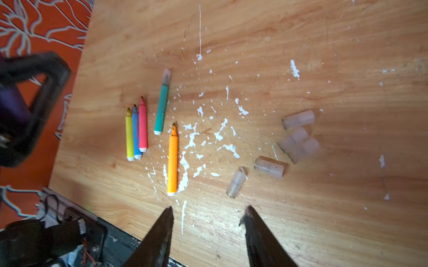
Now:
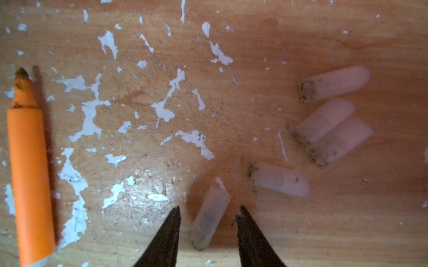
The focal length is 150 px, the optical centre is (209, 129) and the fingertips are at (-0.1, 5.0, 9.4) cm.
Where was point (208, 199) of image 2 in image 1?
[235, 175]
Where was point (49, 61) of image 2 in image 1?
[180, 119]
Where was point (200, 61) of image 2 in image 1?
[234, 114]
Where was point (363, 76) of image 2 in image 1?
[312, 115]
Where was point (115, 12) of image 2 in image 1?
[203, 99]
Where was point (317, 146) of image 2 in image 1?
[288, 151]
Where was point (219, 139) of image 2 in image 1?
[242, 148]
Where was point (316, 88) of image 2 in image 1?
[285, 123]
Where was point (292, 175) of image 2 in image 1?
[275, 165]
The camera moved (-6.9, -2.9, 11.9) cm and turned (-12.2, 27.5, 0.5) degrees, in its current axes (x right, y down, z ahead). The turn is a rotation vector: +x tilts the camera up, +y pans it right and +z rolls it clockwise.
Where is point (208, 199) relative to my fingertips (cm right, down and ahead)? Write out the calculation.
Same point in image 1: (235, 175)
Lens distortion: small
Without the rotation = (235, 175) rotated by (12.2, -27.5, -0.5) degrees = (162, 142)
Parallax in y = 142 - 199 = -57 px
Pixels from centre = 142 - 129 = 13 px
Depth = (focal length · move down - pixels from centre · move ahead) / parallax = (150 · (-2.9) - 13 · 11.9) / (-57) = (-435 - 154.7) / (-57) = -589.7 / (-57) = 10.3 cm
Right of the camera ≈ -0.1 cm
Down from the camera ≈ 4.5 cm
From the fingertips = (right, down, depth) - fingertips = (-0.1, 4.5, 10.3) - (-0.1, 5.0, 9.4) = (0.0, -0.5, 0.9) cm
Would closing now pinch that exact spot? maybe
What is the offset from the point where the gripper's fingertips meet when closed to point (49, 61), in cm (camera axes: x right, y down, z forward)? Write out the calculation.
Same point in image 1: (180, 119)
Lens distortion: small
Without the rotation = (180, 119) rotated by (12.2, -27.5, -0.5) degrees = (86, 79)
Parallax in x = 86 - 49 = 37 px
Pixels from centre = 86 - 209 = -123 px
Depth = (focal length · move right - pixels from centre · move ahead) / parallax = (150 · (-6.9) - (-123) · 11.9) / 37 = (-1035 - (-1463.7)) / 37 = 428.7 / 37 = 11.6 cm
Right of the camera ≈ -12.4 cm
Down from the camera ≈ -4.9 cm
From the fingertips = (right, down, depth) - fingertips = (-12.4, -4.9, 11.6) - (-0.1, 5.0, 9.4) = (-12.3, -9.9, 2.2) cm
Would closing now pinch that exact spot? no
